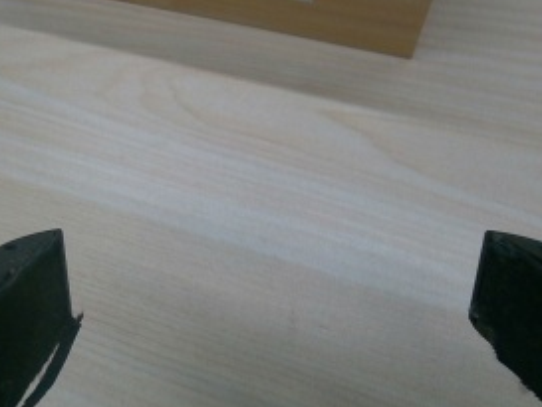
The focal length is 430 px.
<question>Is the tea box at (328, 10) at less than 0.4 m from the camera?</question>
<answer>yes</answer>
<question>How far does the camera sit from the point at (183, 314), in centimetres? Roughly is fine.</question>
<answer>14 cm</answer>
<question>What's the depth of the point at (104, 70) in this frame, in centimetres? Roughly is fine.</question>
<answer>20 cm</answer>
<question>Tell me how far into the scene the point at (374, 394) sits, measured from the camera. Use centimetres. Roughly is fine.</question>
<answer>13 cm</answer>
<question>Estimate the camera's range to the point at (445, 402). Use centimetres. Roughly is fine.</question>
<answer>13 cm</answer>
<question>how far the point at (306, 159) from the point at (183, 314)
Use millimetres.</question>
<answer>75 mm</answer>
